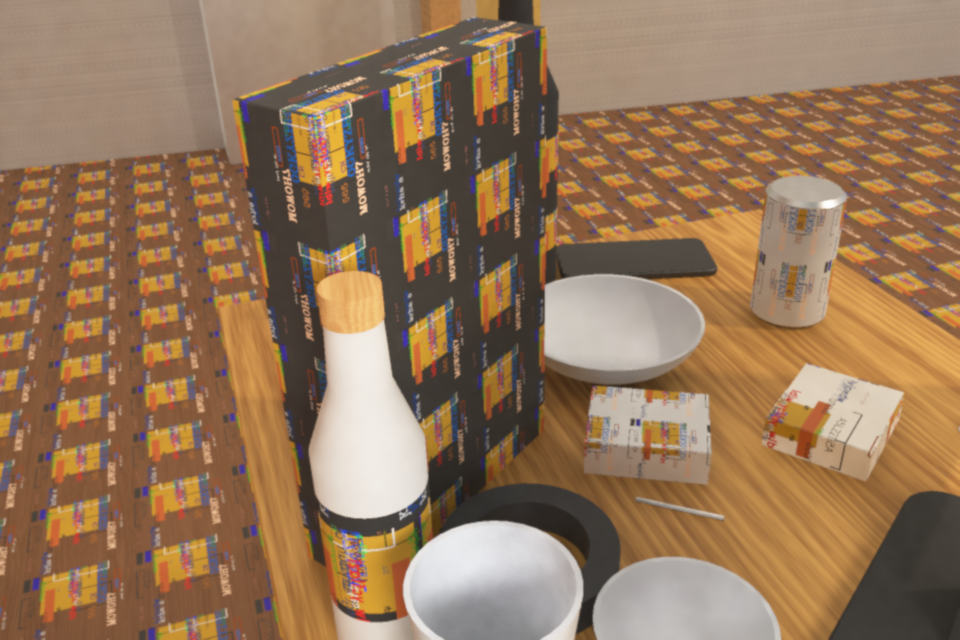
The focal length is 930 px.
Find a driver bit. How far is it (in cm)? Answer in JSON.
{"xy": [680, 508], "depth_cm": 62.8}
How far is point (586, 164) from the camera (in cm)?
300.6
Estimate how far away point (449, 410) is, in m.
0.588
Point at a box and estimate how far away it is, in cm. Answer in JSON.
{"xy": [648, 435], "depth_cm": 65.6}
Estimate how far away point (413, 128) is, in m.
0.480
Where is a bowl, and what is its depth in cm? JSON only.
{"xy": [618, 328], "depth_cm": 82.9}
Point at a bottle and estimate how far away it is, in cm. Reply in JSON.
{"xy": [366, 466], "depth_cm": 45.2}
